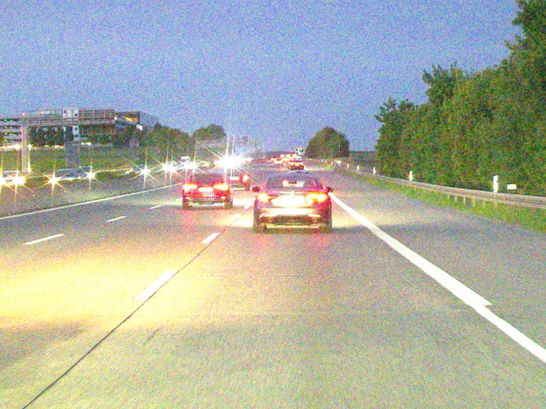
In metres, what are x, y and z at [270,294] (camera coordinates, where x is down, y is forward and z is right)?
(1.08, 24.17, -0.03)

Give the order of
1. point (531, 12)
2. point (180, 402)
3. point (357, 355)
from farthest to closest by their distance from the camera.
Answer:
point (531, 12)
point (357, 355)
point (180, 402)

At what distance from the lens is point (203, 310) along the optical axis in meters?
21.1

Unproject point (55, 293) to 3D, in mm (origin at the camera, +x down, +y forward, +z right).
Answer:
(1070, 24336, -2635)

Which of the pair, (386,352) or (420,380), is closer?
(420,380)

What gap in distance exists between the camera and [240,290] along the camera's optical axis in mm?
24586

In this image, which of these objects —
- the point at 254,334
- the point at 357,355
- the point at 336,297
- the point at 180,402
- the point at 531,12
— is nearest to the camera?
the point at 180,402

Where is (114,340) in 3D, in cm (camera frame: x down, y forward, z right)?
(119, 1767, -140)

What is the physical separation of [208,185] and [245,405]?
194 feet

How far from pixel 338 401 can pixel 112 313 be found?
319 inches

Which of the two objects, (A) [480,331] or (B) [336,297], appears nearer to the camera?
(A) [480,331]

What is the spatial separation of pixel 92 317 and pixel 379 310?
320 centimetres

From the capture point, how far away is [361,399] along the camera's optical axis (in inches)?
524

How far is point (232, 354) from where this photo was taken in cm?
1643

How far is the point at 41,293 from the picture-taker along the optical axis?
24321 millimetres

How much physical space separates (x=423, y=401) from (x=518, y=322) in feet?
20.8

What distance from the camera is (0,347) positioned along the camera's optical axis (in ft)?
55.9

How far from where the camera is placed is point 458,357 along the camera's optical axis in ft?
52.2

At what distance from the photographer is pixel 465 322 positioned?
64.8ft

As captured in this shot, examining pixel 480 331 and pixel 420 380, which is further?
pixel 480 331

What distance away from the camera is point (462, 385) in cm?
1403

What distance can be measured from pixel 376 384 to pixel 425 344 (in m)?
3.25

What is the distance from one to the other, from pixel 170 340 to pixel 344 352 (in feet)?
6.17
